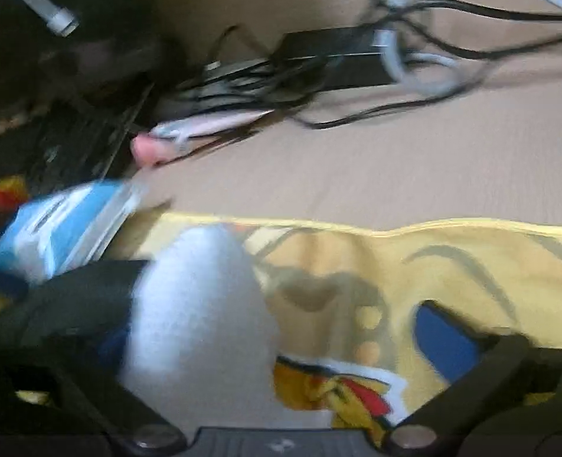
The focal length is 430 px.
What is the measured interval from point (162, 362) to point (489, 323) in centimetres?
11.2

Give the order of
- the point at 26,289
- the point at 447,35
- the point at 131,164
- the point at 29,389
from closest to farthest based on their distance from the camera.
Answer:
the point at 29,389 < the point at 26,289 < the point at 447,35 < the point at 131,164

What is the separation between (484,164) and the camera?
0.23 metres

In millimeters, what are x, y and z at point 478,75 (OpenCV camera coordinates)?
(152, -116, 299)

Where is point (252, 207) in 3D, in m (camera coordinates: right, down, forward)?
(-0.018, -0.013, 0.271)

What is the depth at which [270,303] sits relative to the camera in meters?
0.19

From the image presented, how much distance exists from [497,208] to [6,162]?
1.680 ft

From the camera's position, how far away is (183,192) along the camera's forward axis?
0.32m

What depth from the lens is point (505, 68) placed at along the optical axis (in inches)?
11.66

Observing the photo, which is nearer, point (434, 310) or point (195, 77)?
point (434, 310)

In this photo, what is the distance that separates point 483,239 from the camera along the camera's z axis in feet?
0.58

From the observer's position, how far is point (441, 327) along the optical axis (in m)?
0.13

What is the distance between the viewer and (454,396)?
0.07 meters

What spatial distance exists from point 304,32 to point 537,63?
0.21 m

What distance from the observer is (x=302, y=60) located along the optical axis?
0.35 meters

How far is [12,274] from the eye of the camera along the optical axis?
256 millimetres

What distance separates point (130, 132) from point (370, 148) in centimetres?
23.4

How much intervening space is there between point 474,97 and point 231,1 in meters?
0.27

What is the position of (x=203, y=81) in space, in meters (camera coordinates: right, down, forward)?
(-0.079, -0.148, 0.426)

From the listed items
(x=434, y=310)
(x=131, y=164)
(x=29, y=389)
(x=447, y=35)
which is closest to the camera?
(x=29, y=389)

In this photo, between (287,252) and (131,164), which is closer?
(287,252)

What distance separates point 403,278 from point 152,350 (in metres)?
0.11

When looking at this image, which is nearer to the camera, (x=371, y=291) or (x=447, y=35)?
(x=371, y=291)
